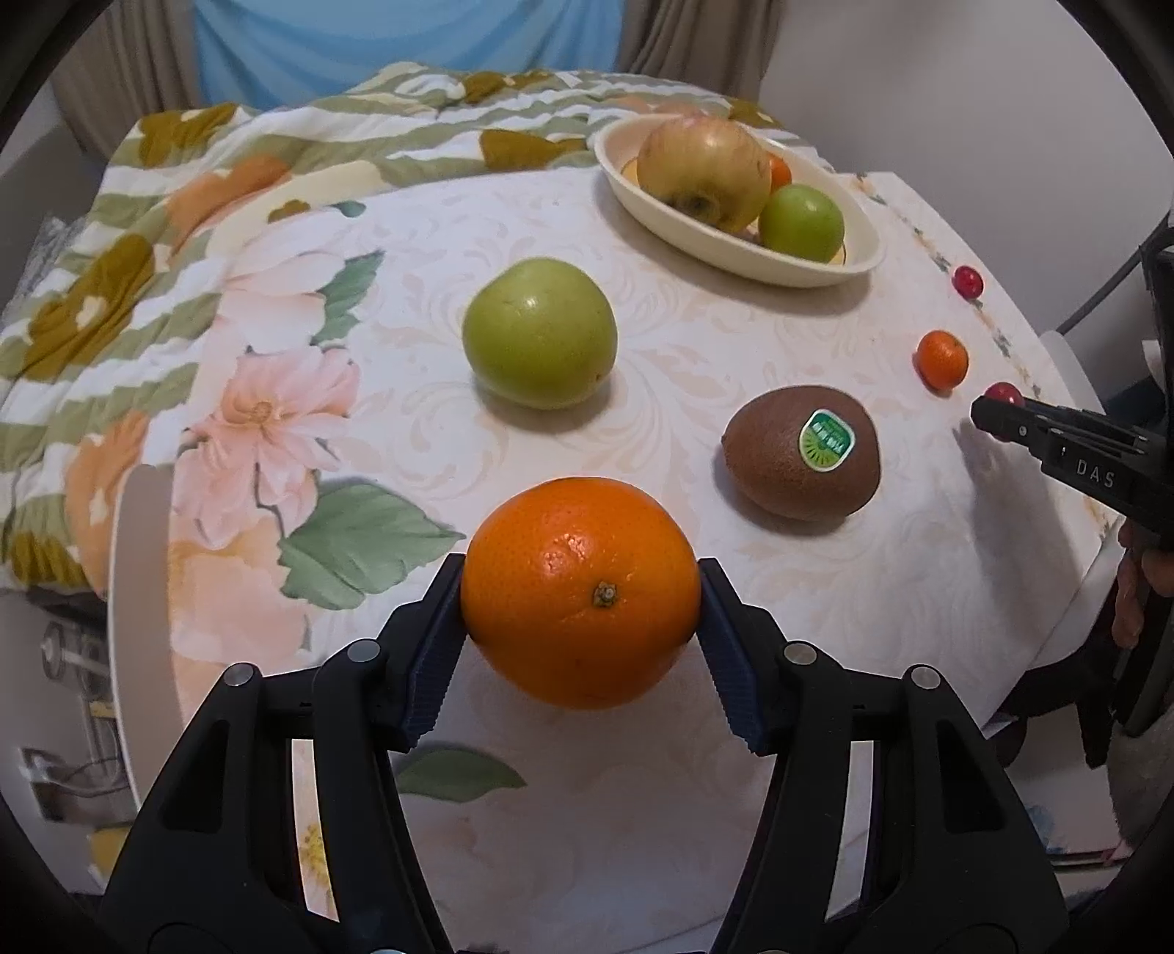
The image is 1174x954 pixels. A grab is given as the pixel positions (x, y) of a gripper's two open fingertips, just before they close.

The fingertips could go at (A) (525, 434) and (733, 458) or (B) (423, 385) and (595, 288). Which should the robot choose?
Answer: B

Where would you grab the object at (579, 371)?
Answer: [[437, 354], [641, 362]]

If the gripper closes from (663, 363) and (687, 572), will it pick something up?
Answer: No

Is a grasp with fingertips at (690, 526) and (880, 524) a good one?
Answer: No

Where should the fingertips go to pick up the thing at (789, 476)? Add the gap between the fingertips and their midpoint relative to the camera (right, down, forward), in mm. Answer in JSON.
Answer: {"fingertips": [[768, 379], [790, 577]], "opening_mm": 85, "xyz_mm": [75, 8, 161]}

